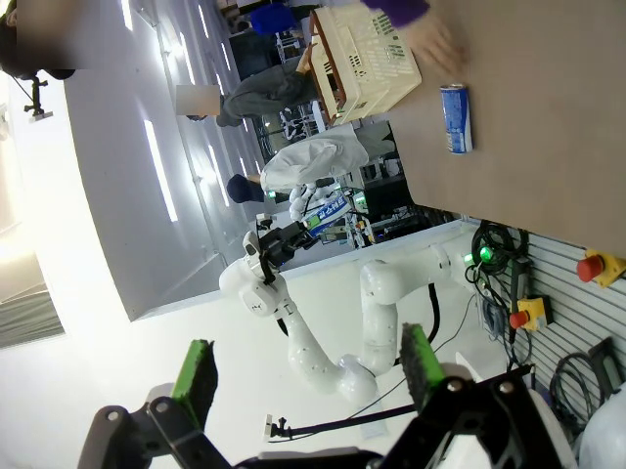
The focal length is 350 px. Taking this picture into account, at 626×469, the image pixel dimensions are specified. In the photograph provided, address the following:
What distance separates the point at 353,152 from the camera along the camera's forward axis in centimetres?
206.7

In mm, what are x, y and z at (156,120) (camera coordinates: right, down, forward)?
(-1748, -1356, 3510)

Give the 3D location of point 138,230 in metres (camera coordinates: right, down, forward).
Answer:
(-1.467, -0.099, 2.702)

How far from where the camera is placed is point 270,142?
6.516 meters

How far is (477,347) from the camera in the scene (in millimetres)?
1170

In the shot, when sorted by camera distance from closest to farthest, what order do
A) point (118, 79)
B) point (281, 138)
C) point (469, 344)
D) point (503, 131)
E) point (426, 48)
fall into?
point (503, 131), point (426, 48), point (469, 344), point (118, 79), point (281, 138)

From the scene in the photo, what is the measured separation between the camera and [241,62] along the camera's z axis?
6.730 m

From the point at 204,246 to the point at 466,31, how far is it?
4049mm

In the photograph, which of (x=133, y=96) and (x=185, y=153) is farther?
(x=185, y=153)

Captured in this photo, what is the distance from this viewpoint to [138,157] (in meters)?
2.951

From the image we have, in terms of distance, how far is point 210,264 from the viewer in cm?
420.4

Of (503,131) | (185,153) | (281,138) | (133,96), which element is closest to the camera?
(503,131)

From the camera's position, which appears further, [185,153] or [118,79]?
[185,153]

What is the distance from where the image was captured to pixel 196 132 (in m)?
4.628

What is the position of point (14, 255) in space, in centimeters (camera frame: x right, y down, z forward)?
(-255.5, 11.7, 222.5)

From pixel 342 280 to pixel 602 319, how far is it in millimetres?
1476

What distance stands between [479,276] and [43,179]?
2686 mm

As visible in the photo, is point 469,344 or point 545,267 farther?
point 469,344

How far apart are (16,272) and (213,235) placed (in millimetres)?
2641

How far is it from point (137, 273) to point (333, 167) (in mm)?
1717

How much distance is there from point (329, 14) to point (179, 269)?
3036mm

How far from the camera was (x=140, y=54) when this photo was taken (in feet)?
10.759

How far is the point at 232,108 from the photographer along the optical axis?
1927 millimetres
